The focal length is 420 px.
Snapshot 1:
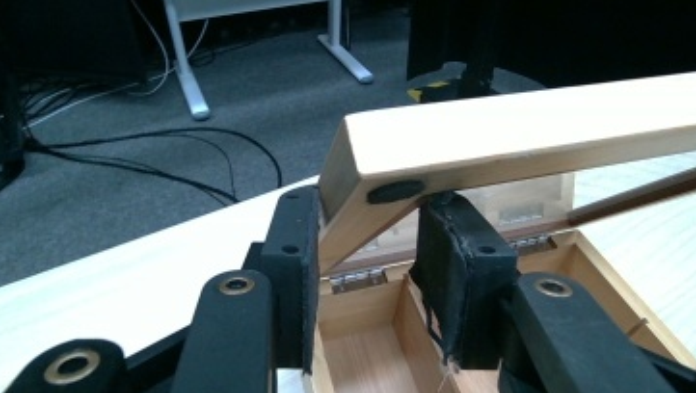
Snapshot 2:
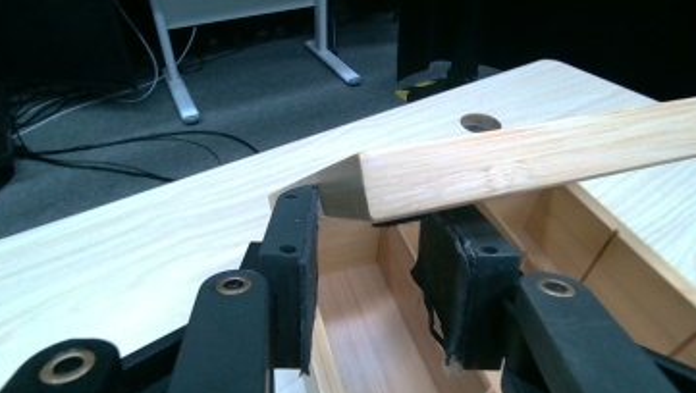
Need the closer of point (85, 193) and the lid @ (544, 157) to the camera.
lid @ (544, 157)
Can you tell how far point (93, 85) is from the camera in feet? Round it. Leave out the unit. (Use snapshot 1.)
6
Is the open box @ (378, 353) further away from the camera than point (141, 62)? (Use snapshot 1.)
no
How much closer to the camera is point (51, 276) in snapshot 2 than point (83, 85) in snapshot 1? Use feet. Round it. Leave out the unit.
5
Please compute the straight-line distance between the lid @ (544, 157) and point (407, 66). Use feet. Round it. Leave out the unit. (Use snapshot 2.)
7
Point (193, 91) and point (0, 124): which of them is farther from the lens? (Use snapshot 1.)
point (193, 91)
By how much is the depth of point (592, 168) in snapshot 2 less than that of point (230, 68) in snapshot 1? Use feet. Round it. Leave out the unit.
7
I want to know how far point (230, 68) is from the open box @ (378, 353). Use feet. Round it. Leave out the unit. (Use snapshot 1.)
7
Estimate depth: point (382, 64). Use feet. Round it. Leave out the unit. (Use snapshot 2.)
7
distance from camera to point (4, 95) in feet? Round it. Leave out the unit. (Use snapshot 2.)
6
